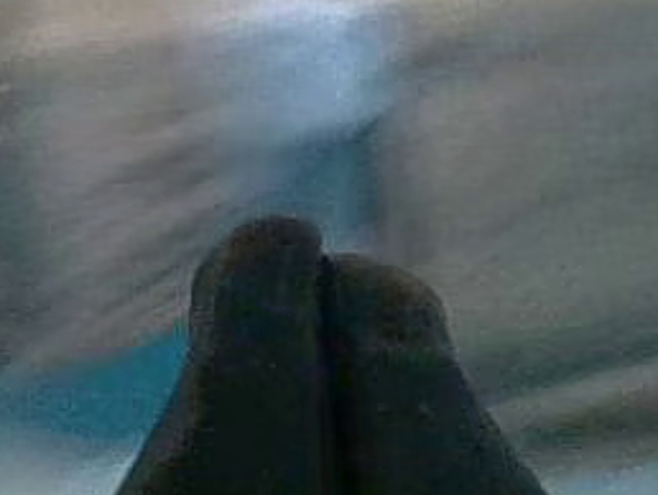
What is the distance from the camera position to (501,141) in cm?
24.6

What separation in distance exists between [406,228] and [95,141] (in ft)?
0.250

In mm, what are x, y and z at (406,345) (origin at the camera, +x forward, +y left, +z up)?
(78, -6, -7)

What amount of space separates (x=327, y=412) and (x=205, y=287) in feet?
0.071

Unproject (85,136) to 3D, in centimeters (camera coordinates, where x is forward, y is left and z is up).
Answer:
(22.3, 5.3, 2.4)

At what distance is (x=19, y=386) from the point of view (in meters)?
0.240

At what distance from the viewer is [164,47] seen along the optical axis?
0.228 m

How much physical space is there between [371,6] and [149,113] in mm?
55

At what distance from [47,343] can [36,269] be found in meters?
0.019

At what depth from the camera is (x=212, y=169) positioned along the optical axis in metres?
0.232

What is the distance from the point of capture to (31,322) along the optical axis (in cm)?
23.4

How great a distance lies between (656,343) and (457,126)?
0.286 ft

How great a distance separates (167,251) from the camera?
23.8 cm

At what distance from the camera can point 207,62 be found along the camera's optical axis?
23.0cm

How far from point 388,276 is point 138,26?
0.186m

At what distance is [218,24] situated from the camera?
0.830 feet

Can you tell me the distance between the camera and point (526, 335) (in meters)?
0.270

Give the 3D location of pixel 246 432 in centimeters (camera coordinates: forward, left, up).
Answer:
(6.8, 0.5, -1.2)
